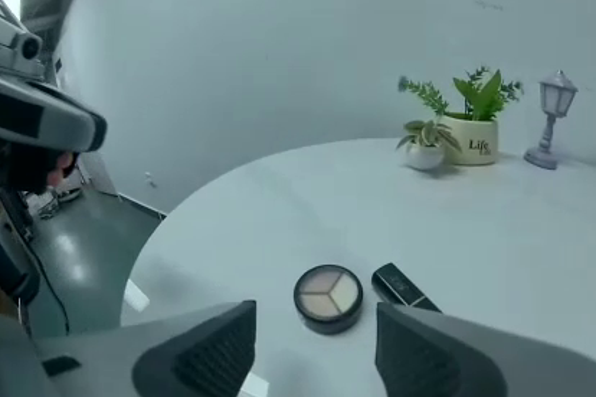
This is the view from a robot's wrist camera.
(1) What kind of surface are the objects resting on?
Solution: They are on a white table with a curved edge.
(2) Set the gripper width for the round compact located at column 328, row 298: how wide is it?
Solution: Approx. 4.7 centimeters.
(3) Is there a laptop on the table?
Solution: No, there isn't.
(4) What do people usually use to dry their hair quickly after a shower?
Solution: A hair dryer
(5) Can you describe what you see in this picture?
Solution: Your gripper is over a white table holding a round palette with three pale shades, a black stick-shaped item, potted plants and a small lamppost ornament.
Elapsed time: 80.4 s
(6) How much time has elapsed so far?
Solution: 80.4 seconds
